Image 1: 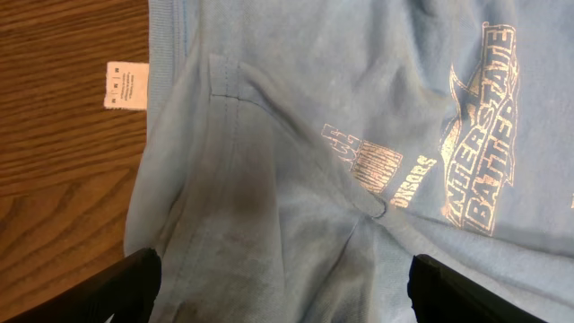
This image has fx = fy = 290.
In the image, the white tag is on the left.
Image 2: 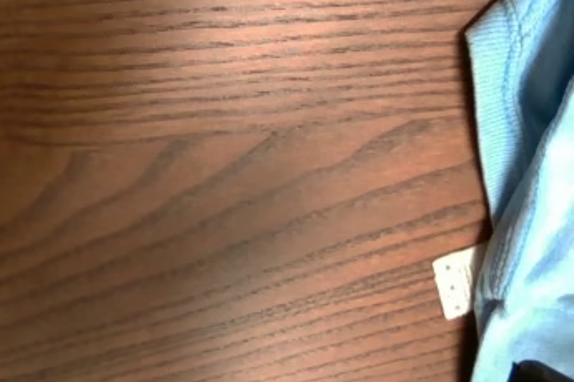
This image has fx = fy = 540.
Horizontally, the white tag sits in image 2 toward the right.
